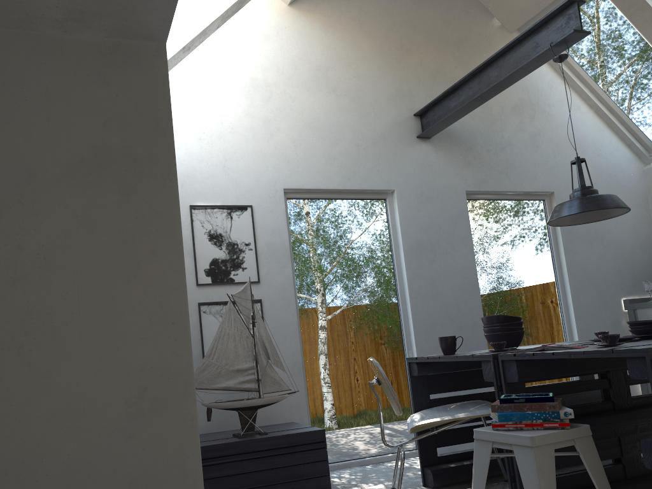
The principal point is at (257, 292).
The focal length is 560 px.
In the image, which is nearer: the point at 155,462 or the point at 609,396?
the point at 155,462

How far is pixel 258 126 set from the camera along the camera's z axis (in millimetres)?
4246

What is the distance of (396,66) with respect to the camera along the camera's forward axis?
4.72 metres

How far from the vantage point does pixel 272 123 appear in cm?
428

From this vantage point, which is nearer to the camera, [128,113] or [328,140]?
[128,113]

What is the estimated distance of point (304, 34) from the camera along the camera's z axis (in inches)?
176

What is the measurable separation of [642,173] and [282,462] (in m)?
4.79

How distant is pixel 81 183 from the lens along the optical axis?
6.56ft

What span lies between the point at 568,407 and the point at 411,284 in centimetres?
178

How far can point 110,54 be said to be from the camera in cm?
210

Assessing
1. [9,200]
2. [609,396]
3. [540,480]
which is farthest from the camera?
[609,396]

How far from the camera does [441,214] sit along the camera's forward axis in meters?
4.66

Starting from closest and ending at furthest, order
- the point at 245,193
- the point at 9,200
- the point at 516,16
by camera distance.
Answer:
the point at 9,200 → the point at 245,193 → the point at 516,16

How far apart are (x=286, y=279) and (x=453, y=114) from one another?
1814 millimetres

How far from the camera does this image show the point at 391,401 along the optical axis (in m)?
3.09

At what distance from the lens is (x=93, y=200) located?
6.58 ft

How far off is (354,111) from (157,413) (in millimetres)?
3398

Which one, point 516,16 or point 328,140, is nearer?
point 328,140

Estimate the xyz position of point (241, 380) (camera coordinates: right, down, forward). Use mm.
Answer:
(-102, 549, 3461)

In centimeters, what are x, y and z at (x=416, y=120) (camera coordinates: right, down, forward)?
(136, -145, 471)

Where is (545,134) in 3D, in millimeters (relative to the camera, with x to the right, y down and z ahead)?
(2677, -1459, 5144)

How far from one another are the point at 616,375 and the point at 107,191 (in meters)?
2.74

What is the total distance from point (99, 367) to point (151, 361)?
0.18m
